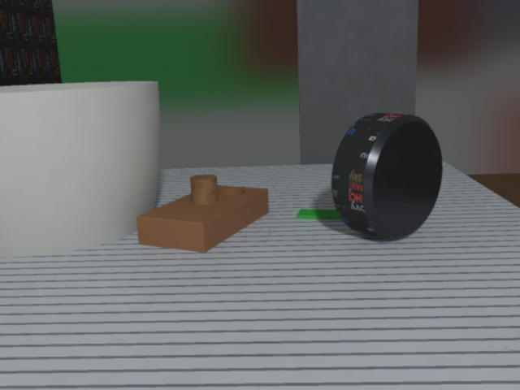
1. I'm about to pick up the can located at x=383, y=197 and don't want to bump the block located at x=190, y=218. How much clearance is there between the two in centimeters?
7.4 cm
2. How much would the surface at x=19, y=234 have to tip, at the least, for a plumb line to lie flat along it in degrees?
12 degrees
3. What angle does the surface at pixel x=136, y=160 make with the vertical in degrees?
6 degrees
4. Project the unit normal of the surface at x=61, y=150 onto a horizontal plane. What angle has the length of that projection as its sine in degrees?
86 degrees
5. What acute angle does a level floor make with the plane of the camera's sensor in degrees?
76 degrees
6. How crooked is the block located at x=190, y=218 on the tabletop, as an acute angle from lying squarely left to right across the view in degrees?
65 degrees
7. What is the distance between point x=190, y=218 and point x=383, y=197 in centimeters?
12.9 cm
